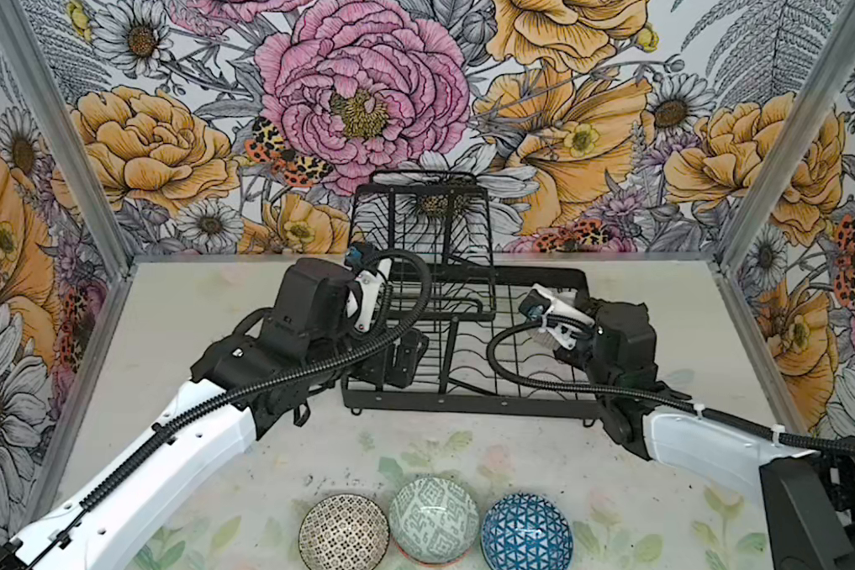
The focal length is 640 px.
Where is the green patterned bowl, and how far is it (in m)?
(434, 520), 0.880 m
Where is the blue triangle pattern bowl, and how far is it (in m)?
(526, 541), 0.856 m
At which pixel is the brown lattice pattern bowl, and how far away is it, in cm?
(344, 537), 87.9 cm
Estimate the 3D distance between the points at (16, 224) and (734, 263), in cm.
126.9
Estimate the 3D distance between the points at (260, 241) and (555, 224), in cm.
57.3
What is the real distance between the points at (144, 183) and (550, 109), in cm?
71.9
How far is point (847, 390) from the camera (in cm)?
96.2
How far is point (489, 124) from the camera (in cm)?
106.2
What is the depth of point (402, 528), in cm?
86.2
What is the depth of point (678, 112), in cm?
104.4
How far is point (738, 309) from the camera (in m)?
1.21
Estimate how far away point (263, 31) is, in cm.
93.9
